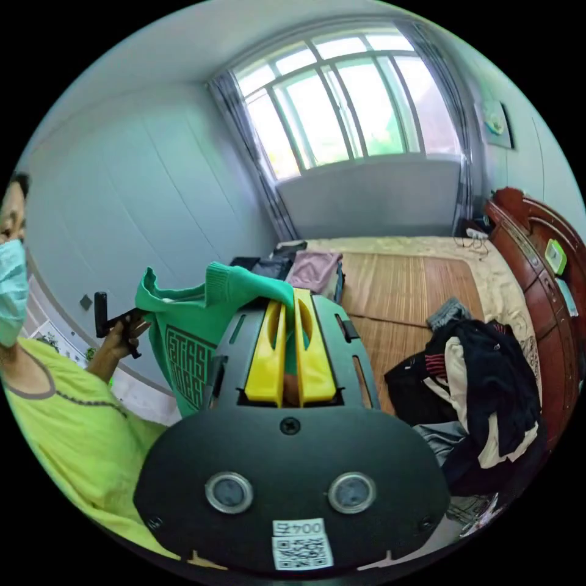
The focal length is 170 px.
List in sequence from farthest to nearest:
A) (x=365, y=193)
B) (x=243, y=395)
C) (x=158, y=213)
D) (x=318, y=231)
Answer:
(x=318, y=231) > (x=365, y=193) > (x=158, y=213) > (x=243, y=395)

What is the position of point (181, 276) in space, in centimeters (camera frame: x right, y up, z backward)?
(-107.7, 19.8, -139.2)

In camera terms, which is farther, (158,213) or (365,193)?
(365,193)

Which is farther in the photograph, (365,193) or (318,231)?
(318,231)

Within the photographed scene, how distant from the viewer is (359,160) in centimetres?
135.2

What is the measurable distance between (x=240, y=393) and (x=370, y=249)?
4.491 ft

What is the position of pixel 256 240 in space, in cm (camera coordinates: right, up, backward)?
(-52.1, 75.2, -216.9)

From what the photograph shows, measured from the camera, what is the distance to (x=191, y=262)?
4.814 ft

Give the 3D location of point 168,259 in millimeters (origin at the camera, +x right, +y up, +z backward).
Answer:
(-1143, 341, -1256)

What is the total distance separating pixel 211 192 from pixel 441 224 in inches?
99.46

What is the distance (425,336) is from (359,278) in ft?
1.741

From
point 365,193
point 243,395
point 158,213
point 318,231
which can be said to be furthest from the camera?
point 318,231

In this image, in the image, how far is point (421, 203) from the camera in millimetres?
1337

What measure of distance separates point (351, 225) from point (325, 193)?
48.9 cm

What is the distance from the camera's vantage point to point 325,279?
77.4 centimetres

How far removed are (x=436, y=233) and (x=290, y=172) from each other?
6.107 ft

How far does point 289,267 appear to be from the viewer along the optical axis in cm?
102.0

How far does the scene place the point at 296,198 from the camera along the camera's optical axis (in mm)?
1943

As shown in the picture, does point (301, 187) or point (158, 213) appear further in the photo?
point (301, 187)

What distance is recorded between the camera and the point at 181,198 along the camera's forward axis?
4.059 feet

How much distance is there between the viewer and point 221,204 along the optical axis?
1627mm

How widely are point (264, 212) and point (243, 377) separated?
8.138 ft

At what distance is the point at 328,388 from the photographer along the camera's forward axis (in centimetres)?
6.2
